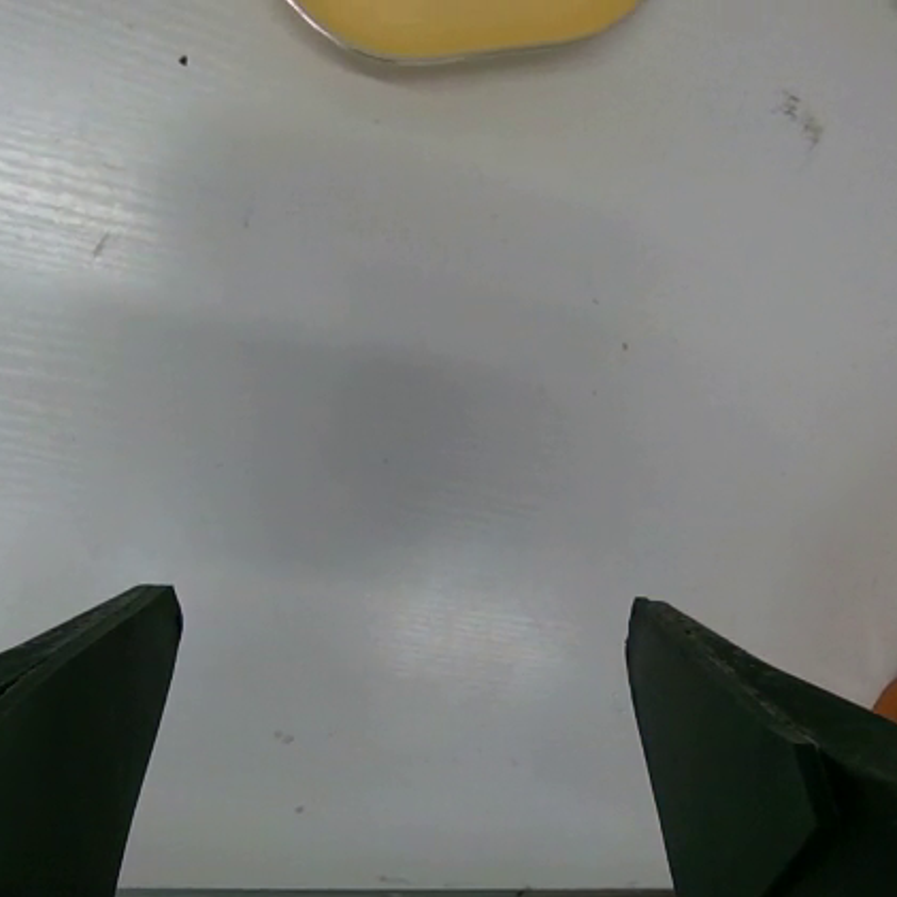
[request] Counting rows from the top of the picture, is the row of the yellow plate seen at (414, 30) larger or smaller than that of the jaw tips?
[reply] Smaller.
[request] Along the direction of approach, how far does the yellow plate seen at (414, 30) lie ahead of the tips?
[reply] Around 0.216 m.
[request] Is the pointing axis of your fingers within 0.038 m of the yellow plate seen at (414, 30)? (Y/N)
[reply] Y.
